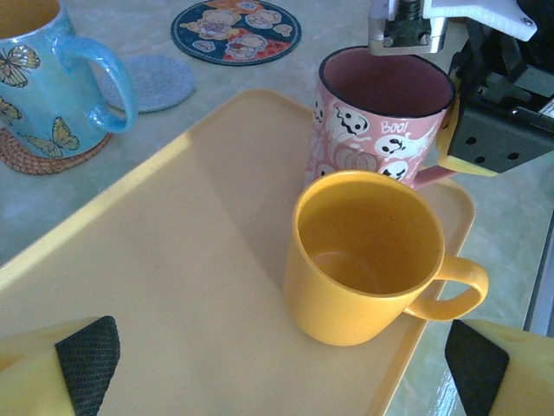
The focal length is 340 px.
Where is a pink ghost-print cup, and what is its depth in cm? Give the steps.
Location: (355, 129)
Endpoints: (312, 116), (443, 118)
Apparent size = sqrt((443 - 312)^2 + (118 - 116)^2) = 131 px
Real size ≈ 8.0 cm
Depth = focal length * real size / apparent size = 340 * 8.0 / 131 = 20.8 cm
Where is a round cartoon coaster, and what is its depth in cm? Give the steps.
Location: (223, 32)
Endpoints: (171, 32), (300, 32)
Apparent size = 300 - 171 = 129 px
Real size ≈ 17.9 cm
Depth = focal length * real size / apparent size = 340 * 17.9 / 129 = 47.2 cm
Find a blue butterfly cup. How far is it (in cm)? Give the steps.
Location: (54, 110)
Endpoints: (68, 17), (68, 156)
Apparent size = 156 - 17 = 139 px
Real size ≈ 11.6 cm
Depth = focal length * real size / apparent size = 340 * 11.6 / 139 = 28.4 cm
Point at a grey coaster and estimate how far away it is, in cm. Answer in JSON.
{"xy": [162, 80], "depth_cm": 39.7}
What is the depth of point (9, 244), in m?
0.273
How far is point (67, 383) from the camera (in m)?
0.077
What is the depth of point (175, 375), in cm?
22.2
